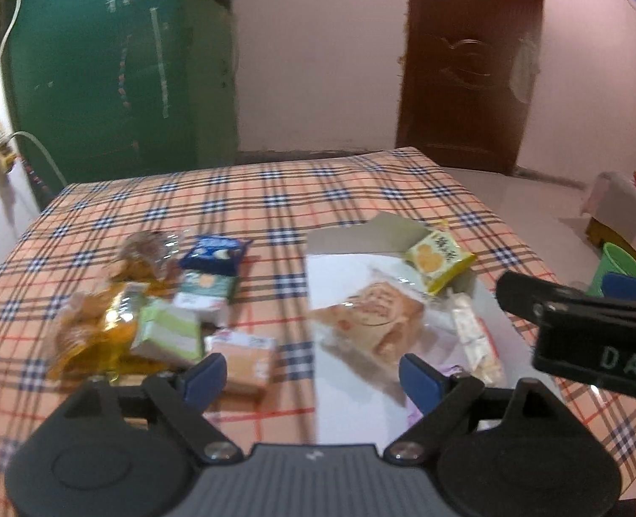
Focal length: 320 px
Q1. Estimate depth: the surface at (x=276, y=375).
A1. Around 0.247 metres

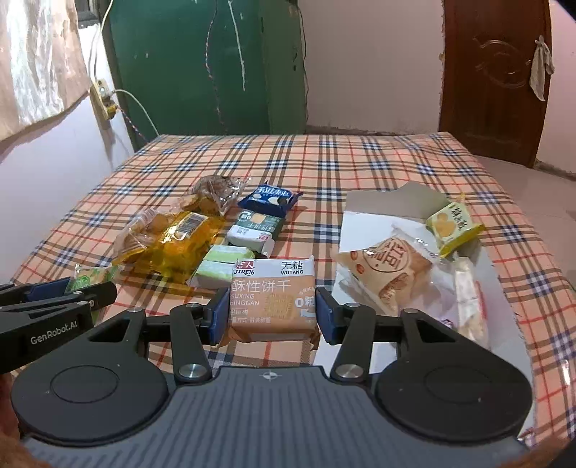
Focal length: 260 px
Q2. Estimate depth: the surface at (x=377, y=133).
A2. Around 1.506 metres

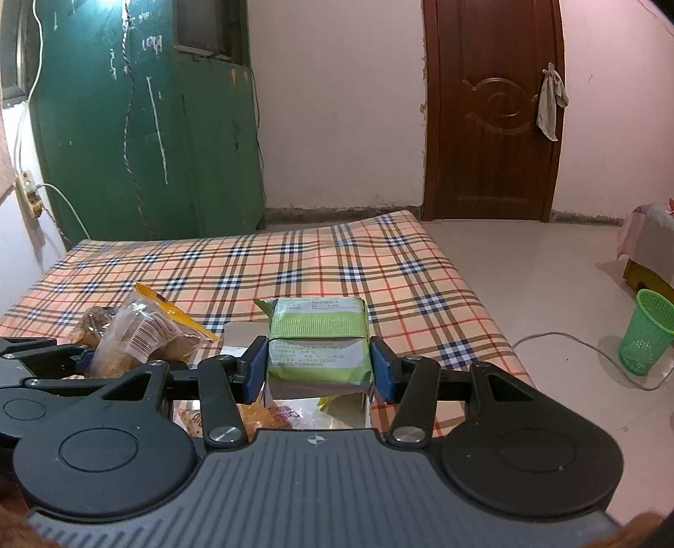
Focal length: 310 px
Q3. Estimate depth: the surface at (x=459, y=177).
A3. Around 1.540 metres

